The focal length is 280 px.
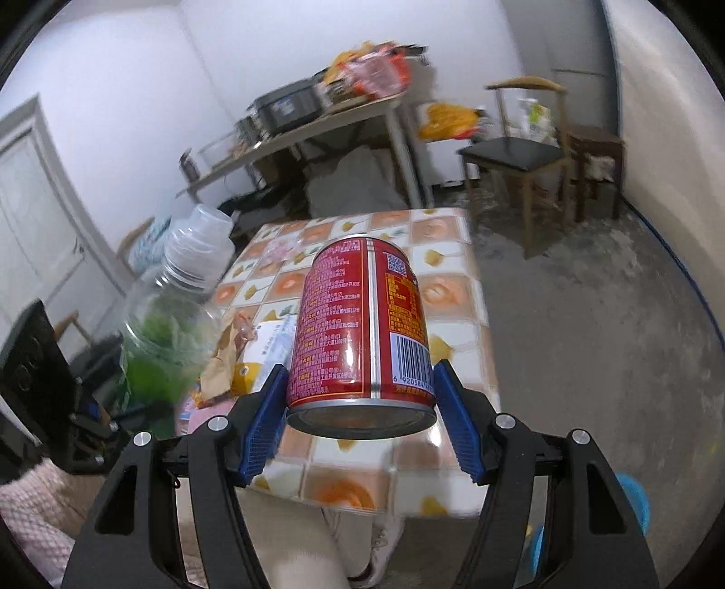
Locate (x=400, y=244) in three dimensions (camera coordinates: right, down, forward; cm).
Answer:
(8.0, -10.6, 52.9)

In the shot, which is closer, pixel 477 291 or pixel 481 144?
pixel 477 291

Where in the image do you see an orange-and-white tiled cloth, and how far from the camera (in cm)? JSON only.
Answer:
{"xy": [453, 290], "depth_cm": 39.4}

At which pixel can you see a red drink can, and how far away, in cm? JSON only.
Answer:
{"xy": [363, 326], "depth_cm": 9.9}

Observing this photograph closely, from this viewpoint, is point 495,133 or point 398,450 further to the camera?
point 495,133

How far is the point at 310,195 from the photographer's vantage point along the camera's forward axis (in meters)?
1.43

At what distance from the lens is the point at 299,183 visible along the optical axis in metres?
1.50

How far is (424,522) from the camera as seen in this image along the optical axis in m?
0.52

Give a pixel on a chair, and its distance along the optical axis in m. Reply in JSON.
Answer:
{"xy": [517, 154], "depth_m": 0.874}

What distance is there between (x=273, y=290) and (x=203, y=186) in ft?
3.44

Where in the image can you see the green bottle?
(168,326)

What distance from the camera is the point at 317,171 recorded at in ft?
4.98

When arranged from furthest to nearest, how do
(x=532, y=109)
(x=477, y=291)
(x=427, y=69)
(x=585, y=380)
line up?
1. (x=427, y=69)
2. (x=532, y=109)
3. (x=585, y=380)
4. (x=477, y=291)

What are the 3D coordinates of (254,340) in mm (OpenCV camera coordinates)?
(-168, 64, 420)

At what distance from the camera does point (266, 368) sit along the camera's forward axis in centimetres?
36.4

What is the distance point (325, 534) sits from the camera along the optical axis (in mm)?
278

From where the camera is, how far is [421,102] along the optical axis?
175.6 cm

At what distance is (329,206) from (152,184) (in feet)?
4.26

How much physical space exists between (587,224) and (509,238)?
48.0 cm

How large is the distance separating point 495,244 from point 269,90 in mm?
2233

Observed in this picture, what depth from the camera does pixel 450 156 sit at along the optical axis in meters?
1.56

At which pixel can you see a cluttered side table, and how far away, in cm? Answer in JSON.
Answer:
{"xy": [316, 126], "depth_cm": 88.6}
